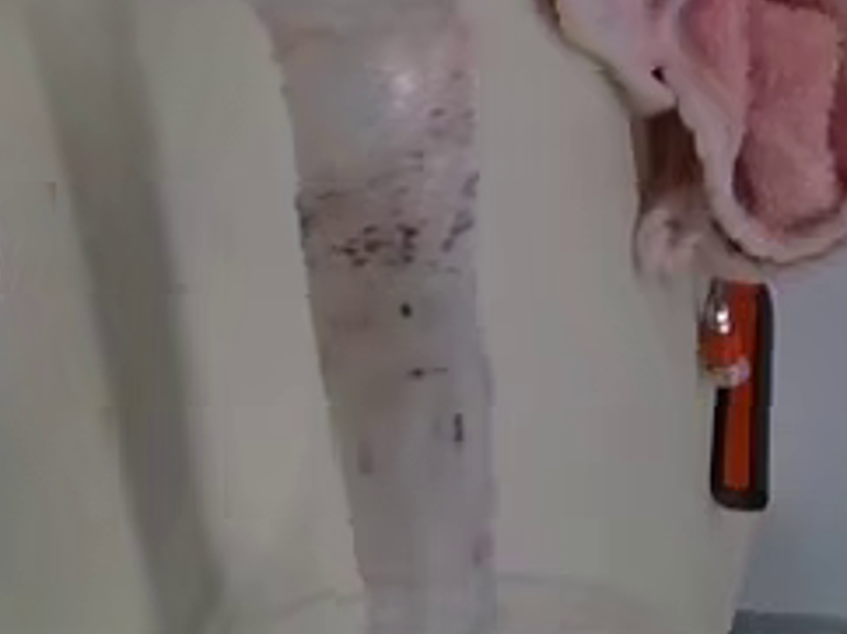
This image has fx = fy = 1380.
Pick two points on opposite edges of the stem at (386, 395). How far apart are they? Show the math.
Real span ≈ 1.4 cm
Endpoints: (330, 401), (487, 387)
Span in pixels = √((487 − 330)² + (401 − 387)²) = 158 px
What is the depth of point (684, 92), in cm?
40.7
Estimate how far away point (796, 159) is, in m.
0.409
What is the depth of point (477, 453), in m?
0.120
